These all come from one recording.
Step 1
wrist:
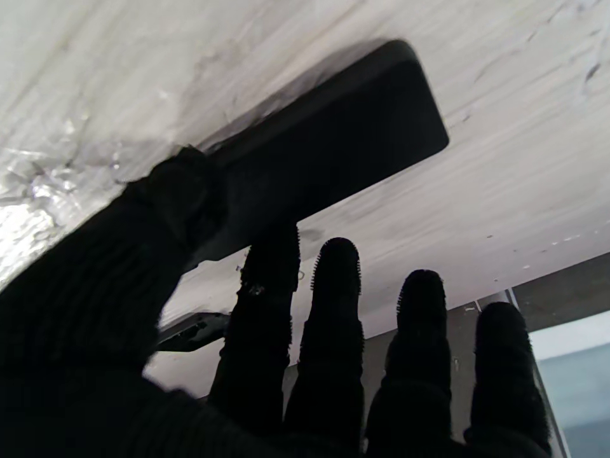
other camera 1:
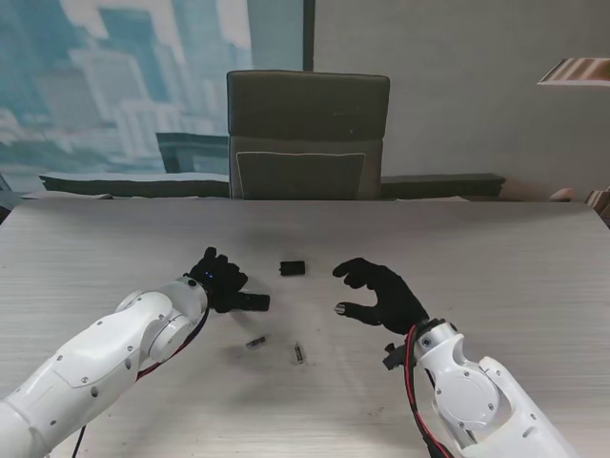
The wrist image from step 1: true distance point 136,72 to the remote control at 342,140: 56 millimetres
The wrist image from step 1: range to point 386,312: 318 millimetres
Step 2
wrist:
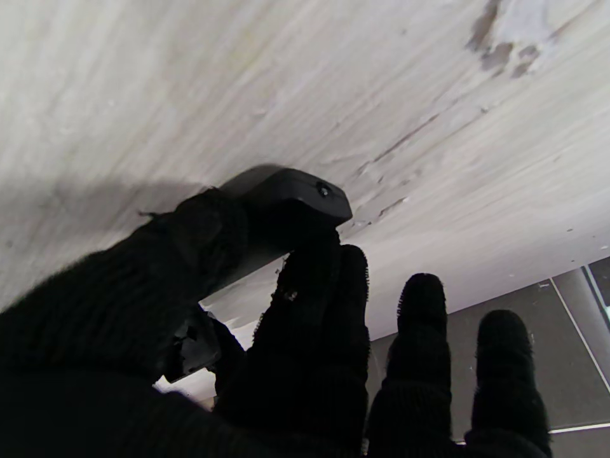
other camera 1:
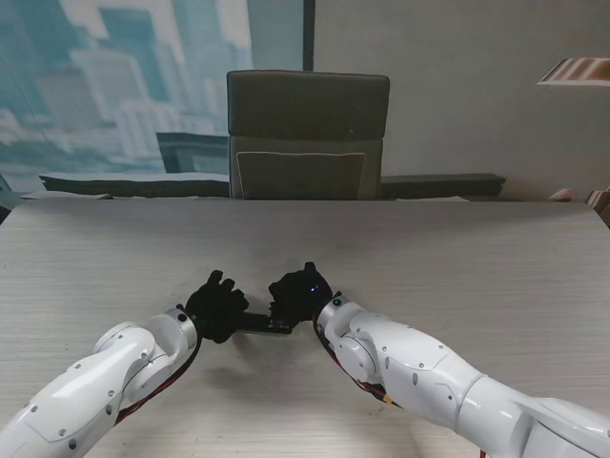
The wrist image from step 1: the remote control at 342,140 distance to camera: 104 millimetres
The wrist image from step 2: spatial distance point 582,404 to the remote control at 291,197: 423 millimetres
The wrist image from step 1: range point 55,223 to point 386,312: 268 millimetres
